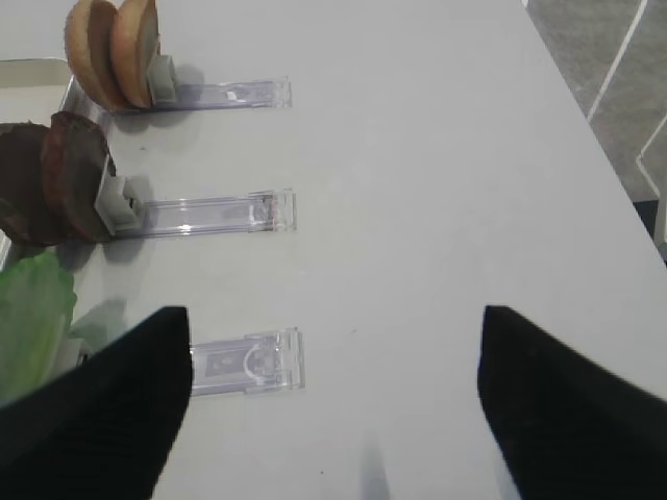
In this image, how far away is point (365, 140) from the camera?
1.512ft

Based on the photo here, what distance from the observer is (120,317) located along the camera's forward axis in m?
0.351

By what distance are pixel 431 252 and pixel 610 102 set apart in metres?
1.499

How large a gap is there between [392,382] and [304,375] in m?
0.056

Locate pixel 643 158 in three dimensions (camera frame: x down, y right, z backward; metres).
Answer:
(-0.213, 0.866, -1.448)

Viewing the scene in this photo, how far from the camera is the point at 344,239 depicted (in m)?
0.393

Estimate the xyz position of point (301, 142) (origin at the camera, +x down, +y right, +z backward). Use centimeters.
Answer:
(-8.3, -3.1, -45.8)

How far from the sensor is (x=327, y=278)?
371mm

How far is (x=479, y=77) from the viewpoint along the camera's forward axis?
51.7 cm

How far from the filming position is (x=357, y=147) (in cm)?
45.5

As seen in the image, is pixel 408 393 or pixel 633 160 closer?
pixel 408 393

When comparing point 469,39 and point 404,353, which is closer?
point 404,353

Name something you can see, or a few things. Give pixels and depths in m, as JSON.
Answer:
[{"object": "lettuce", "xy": [31, 313], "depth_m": 0.275}, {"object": "patties", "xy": [57, 181], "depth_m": 0.319}]

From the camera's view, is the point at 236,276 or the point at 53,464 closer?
the point at 53,464

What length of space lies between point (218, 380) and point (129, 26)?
28.5 cm

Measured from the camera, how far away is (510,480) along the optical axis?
0.292m

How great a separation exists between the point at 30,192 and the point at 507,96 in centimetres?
41.4

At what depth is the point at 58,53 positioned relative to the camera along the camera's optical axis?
1.736 feet
